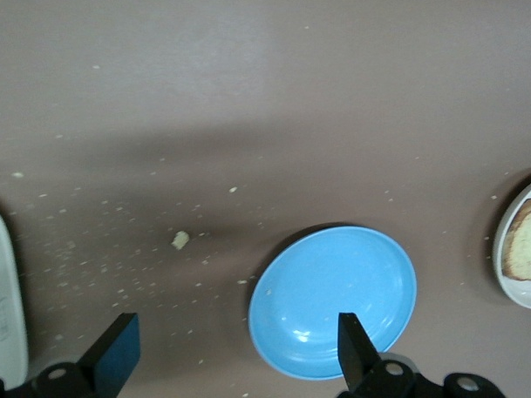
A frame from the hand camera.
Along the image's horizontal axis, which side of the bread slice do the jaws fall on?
left
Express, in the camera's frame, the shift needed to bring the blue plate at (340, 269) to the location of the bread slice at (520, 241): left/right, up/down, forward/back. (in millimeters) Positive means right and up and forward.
(221, 30, 14)
